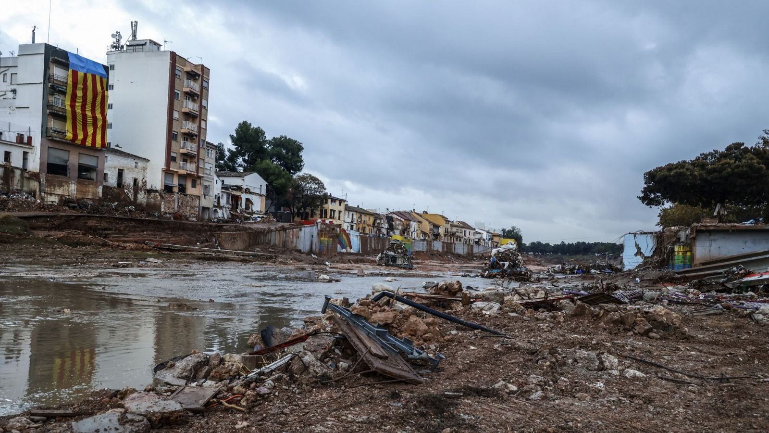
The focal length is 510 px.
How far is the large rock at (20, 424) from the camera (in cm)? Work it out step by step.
Edges: (5, 430), (31, 421)
Physical span ≈ 22.6 cm
Apparent span = √((31 − 5)² + (430 − 421)²) = 28 px
Depth = focal length × physical span ÷ apparent span = 510 × 22.6 ÷ 28 = 411.6 cm
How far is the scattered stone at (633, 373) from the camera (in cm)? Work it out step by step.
Edges: (622, 374), (645, 374)
Physical span ≈ 26.6 cm
Apparent span = 645 − 622 = 23 px
Depth = focal length × physical span ÷ apparent span = 510 × 26.6 ÷ 23 = 589.8 cm
